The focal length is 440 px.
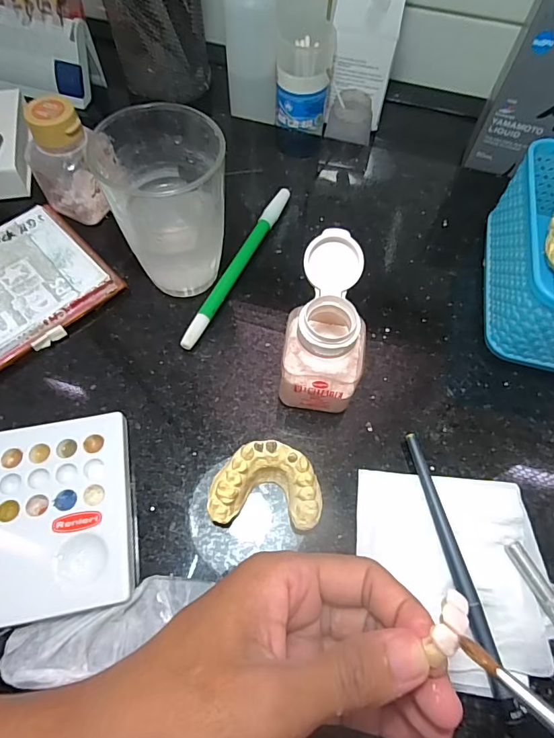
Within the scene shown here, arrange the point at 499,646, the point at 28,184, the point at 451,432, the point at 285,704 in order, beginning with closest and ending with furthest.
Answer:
the point at 285,704
the point at 499,646
the point at 451,432
the point at 28,184

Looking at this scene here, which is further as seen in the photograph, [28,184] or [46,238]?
[28,184]

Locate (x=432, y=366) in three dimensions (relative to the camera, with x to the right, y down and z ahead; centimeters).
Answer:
(9.6, -0.1, 27.3)

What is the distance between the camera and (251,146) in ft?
1.359

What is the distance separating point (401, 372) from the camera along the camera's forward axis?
27.1 centimetres

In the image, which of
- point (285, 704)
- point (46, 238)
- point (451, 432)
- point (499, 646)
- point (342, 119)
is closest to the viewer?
point (285, 704)

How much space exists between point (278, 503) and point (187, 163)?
0.198 m

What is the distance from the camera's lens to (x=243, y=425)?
0.253 m

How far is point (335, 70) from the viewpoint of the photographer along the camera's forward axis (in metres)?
0.358

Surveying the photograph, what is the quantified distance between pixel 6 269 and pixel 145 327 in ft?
0.310

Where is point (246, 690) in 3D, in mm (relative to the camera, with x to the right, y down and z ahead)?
(-9, 98, 135)

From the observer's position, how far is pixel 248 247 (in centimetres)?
30.3

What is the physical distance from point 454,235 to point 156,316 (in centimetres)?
21.9

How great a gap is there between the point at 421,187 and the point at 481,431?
0.655ft

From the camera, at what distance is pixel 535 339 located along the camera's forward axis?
0.251 m

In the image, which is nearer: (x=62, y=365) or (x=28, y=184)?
(x=62, y=365)

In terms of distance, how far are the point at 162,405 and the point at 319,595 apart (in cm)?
13.4

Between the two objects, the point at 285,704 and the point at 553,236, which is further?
the point at 553,236

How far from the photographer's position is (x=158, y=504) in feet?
0.760

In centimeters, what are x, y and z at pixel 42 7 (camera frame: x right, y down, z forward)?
(-17.8, -27.4, 33.7)

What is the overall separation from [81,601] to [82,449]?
0.072m

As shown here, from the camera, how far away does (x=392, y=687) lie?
146 mm

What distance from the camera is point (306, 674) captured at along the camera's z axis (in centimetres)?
14.1
